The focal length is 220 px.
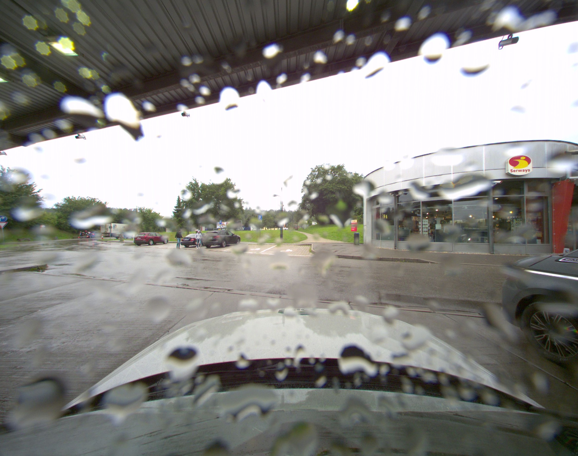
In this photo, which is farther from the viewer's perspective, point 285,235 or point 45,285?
point 285,235

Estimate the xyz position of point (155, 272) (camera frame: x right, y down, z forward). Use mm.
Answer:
(-4892, 1624, 7699)

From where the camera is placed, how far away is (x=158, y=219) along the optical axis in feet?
259

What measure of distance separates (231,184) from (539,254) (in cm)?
5258

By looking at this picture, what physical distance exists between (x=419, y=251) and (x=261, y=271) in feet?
31.6

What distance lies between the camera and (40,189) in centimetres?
4180

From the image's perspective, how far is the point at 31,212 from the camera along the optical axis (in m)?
42.3

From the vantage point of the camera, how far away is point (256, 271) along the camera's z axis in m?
7.83

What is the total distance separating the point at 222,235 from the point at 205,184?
111 feet

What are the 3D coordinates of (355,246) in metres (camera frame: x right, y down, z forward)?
(4.54, 1.44, 15.66)

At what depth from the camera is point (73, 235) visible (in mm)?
54252

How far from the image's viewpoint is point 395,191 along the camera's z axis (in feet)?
45.0

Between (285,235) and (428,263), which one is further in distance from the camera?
(285,235)

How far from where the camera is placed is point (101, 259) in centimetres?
1215

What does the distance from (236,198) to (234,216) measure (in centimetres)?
810

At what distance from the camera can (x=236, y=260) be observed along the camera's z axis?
35.4ft

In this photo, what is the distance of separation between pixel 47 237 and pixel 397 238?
66.6 metres

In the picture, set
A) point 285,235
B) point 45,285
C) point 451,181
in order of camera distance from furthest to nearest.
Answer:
point 285,235
point 451,181
point 45,285

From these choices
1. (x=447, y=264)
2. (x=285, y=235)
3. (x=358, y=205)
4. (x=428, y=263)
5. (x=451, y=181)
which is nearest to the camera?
(x=447, y=264)

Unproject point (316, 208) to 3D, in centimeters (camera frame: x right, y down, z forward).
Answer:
(577, -427, 5214)

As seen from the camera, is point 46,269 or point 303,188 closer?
point 46,269

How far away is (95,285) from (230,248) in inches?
517

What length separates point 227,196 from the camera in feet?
166
